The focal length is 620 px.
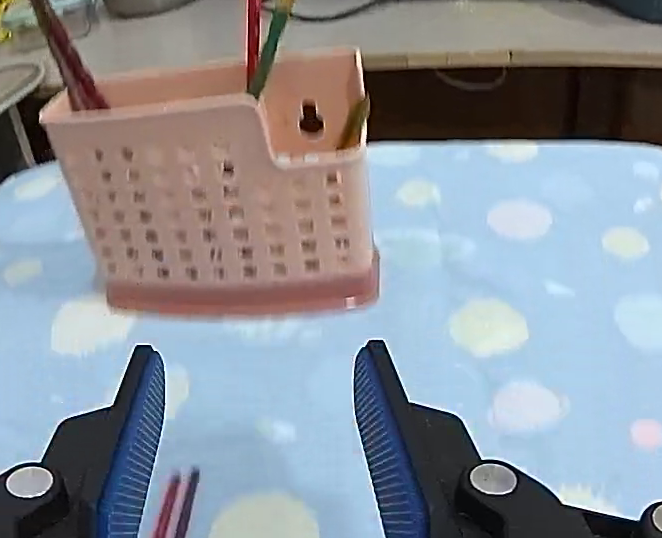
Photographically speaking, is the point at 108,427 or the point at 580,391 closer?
the point at 108,427

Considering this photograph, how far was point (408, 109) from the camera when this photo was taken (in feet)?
2.539

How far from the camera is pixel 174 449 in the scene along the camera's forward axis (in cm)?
31.5

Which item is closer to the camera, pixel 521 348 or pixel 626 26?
pixel 521 348

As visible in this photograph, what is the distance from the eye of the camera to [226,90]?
1.196 ft

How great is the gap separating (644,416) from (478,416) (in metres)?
0.092

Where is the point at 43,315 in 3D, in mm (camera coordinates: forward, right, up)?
(409, -204, -36)

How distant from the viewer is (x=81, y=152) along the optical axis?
337 millimetres

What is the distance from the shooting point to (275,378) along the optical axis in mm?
350

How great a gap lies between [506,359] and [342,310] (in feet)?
0.351

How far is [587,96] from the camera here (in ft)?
2.556

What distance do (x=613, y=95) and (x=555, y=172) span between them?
387 mm

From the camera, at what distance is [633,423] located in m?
0.292

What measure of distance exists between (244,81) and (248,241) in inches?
3.82

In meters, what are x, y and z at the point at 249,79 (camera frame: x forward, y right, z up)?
(0.353, -0.047, 0.112)

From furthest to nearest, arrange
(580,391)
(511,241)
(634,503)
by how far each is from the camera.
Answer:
1. (511,241)
2. (580,391)
3. (634,503)

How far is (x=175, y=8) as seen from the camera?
0.900 meters

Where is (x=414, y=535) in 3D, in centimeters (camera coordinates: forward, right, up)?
(7.8, 1.2, -3.6)

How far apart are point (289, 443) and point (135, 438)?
22.9cm

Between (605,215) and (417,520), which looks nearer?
(417,520)

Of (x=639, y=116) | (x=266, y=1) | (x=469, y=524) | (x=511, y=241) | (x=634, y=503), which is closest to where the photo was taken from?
(x=469, y=524)

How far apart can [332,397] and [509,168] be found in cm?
26.9

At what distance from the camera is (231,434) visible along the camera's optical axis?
32.1cm
